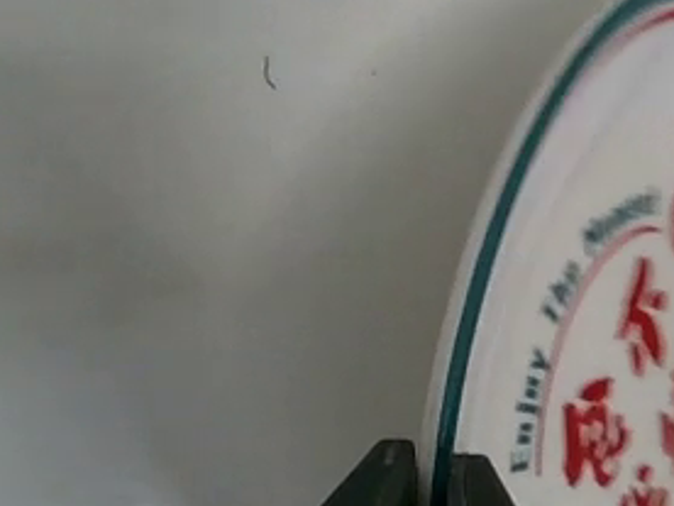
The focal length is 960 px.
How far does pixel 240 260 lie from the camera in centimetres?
18.2

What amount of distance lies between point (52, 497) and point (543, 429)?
9.9cm

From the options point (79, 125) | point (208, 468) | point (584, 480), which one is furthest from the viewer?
point (584, 480)

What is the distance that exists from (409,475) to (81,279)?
7.2 cm

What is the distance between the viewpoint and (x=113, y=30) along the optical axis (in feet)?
0.54

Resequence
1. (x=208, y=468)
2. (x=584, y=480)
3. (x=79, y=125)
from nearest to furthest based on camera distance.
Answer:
1. (x=79, y=125)
2. (x=208, y=468)
3. (x=584, y=480)

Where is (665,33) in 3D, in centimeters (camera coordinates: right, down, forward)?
(7.4, -4.9, 21.3)

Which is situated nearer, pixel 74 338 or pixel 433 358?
pixel 74 338

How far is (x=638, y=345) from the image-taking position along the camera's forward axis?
0.23 metres

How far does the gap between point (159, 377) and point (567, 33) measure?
112mm

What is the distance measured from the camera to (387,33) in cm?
18.8

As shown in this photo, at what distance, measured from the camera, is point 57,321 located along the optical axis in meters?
0.17

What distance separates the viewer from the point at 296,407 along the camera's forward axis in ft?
0.64

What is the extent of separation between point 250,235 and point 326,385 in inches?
1.41

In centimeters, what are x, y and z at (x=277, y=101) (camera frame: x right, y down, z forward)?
(-1.0, -2.7, 18.0)

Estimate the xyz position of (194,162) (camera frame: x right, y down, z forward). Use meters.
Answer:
(-0.024, -0.015, 0.175)

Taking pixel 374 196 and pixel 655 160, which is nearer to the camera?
pixel 374 196

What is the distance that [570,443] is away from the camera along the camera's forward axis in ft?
0.69

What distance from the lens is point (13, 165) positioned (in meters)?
0.16

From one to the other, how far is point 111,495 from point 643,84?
0.459 ft

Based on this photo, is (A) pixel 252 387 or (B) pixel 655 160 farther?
(B) pixel 655 160

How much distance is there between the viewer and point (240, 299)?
0.604 ft

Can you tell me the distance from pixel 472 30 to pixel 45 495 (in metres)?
0.12
